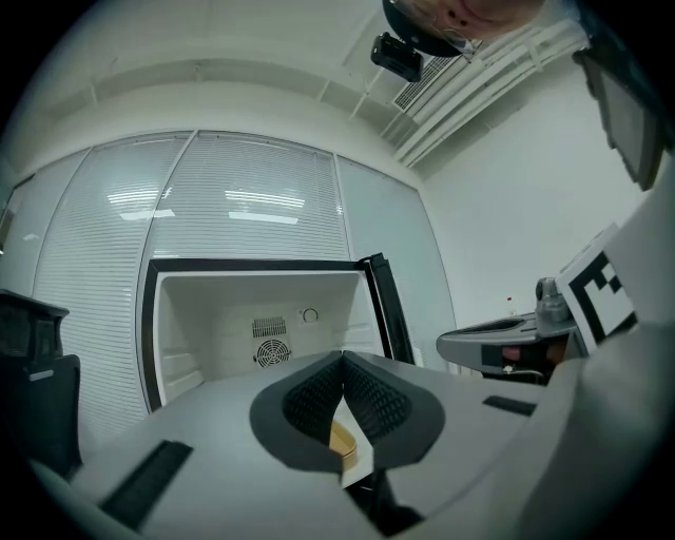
Question: The spot at column 353, row 206 closer than 190 centimetres to the lens? Reply YES or NO.
Answer: YES.

Question: Which one is more in the foreground, the spot at column 371, row 282 or the spot at column 336, row 345? Tell me briefly.
Answer: Going with the spot at column 371, row 282.

Question: i need the depth for the spot at column 405, row 138
Tell me briefly.
Answer: 161.2 centimetres, roughly.

Question: depth from camera for the spot at column 412, row 289
Tell me briefly.
Answer: 114.1 centimetres from the camera.

Question: From where this photo was taken, how far away is the spot at column 437, row 272? Tell me briefly.
Answer: Around 135.5 centimetres.

Question: I want to know how far the spot at column 201, row 185 is from the camera. Tell me briefly.
Answer: I'd estimate 65.4 centimetres.

Question: Tell me how far it is between the spot at column 353, row 206 and the spot at column 437, row 272. Tell me briefly.
Answer: 98.1 centimetres or so.

Question: How distant is the spot at column 371, row 282 from the spot at column 405, row 138? Tell me briefly.
Answer: Approximately 229.3 centimetres.

